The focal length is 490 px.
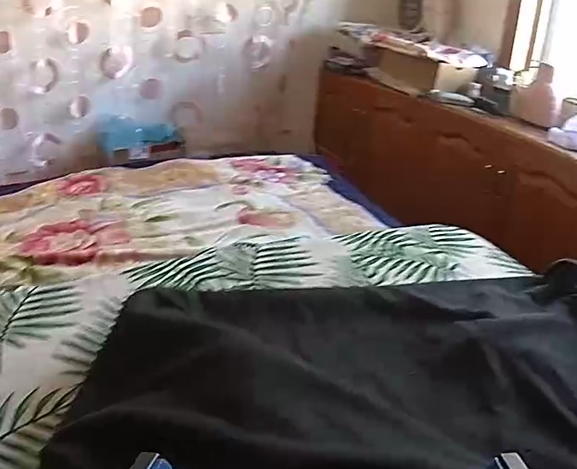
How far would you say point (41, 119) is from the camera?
1761 millimetres

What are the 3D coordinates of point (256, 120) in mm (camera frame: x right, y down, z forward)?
(-145, -519, 2197)

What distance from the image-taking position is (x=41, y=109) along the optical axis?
1.746 meters

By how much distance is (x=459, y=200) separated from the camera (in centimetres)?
164.0

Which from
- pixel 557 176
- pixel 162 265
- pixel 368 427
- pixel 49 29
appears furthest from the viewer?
pixel 49 29

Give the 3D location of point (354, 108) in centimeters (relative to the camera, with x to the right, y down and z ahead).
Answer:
(27.3, -55.3, 208.8)

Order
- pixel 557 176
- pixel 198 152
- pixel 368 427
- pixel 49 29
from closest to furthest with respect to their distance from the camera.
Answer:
1. pixel 368 427
2. pixel 557 176
3. pixel 49 29
4. pixel 198 152

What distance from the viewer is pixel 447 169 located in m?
1.670

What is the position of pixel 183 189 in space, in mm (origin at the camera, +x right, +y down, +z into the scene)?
(-274, -123, 1282)

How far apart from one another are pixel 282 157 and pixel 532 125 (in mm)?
873

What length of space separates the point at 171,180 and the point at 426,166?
92.5 cm

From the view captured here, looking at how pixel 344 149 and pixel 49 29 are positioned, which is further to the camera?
pixel 344 149

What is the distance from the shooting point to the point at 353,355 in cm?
30.0

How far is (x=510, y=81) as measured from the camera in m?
1.735

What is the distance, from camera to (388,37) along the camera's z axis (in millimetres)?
1829

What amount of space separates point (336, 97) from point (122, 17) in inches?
39.04

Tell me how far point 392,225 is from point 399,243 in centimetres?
75.3

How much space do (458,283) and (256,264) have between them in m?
0.171

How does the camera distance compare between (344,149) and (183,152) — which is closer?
(183,152)

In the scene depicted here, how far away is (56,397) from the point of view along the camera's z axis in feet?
0.853

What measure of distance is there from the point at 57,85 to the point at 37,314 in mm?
1723

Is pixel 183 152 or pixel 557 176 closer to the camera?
pixel 557 176

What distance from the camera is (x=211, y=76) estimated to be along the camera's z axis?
2.029m
